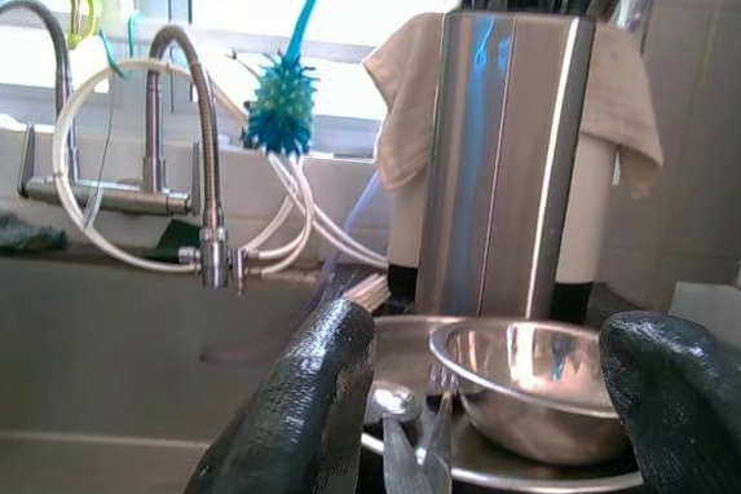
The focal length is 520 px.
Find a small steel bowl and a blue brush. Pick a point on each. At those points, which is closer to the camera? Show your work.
Small steel bowl: pixel (547, 419), depth ≈ 22.4 cm
Blue brush: pixel (279, 126), depth ≈ 47.0 cm
Compare the depths: 22.4 < 47.0
Answer: small steel bowl
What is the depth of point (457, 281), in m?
0.405
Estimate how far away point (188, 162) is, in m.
0.593
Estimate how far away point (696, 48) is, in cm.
61.6
